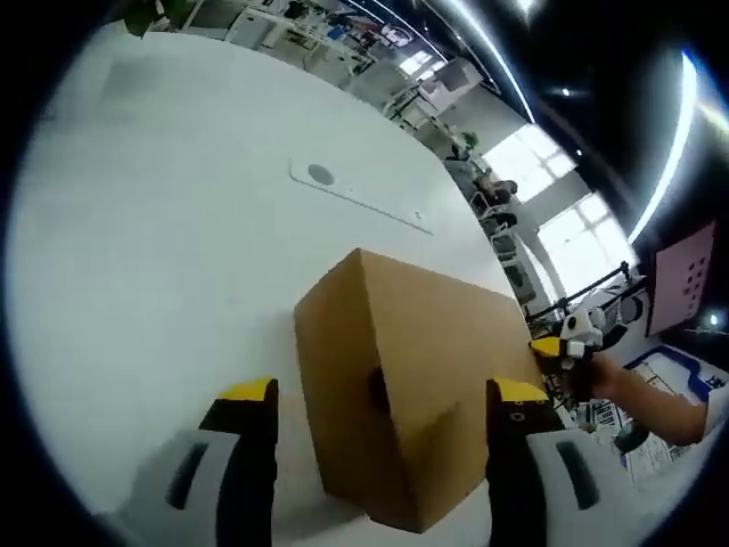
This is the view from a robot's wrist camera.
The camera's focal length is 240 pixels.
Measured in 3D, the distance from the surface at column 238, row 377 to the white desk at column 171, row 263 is 4 in.
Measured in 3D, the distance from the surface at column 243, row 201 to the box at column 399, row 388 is 8 in.
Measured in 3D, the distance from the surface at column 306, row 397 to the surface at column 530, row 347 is 11 in.
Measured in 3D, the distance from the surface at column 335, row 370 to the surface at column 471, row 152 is 198 in.
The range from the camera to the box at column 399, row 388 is 4 in.
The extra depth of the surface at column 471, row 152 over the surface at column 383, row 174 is 142 in.
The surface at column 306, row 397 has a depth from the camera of 6 in.
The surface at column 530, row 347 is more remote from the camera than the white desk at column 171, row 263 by 5 in.
